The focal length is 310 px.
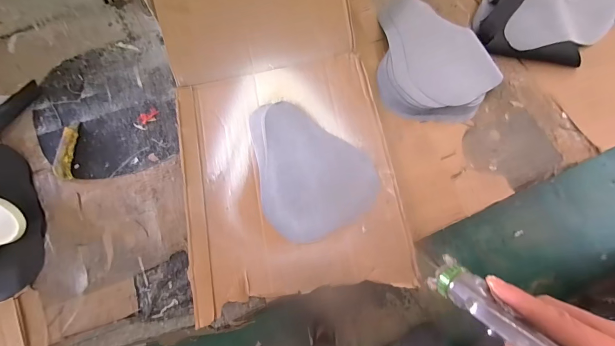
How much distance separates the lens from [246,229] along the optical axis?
682 millimetres

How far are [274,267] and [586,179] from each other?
1599 mm

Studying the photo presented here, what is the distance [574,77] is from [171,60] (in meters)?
1.044

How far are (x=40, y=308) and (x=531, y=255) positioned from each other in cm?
177.5

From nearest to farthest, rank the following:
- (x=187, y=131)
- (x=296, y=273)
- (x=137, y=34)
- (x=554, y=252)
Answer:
(x=296, y=273) < (x=187, y=131) < (x=137, y=34) < (x=554, y=252)

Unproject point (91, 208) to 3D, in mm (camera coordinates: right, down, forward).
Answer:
(-491, 81, 701)

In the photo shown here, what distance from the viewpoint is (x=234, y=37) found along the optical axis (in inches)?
30.89

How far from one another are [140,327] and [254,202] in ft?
1.202

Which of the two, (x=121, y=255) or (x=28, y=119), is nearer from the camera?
(x=121, y=255)

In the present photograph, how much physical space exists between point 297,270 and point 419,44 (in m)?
0.607

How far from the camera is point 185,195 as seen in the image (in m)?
0.707

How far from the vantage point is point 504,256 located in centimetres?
140.6

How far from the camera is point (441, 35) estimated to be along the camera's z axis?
758 millimetres

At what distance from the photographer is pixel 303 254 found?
0.671 meters

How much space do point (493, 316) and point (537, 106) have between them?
30.54 inches

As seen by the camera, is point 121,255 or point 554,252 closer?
point 121,255

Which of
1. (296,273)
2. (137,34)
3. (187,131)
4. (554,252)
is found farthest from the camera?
(554,252)

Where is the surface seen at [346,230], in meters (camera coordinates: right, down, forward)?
(0.085, 0.127, 0.676)

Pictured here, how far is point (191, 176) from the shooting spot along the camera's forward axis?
71.7 centimetres

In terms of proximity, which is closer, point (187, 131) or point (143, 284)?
point (143, 284)

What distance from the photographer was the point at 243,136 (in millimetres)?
739

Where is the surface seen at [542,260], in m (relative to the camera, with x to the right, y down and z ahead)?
(1.075, 0.399, 1.408)

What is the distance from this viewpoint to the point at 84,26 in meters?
0.824
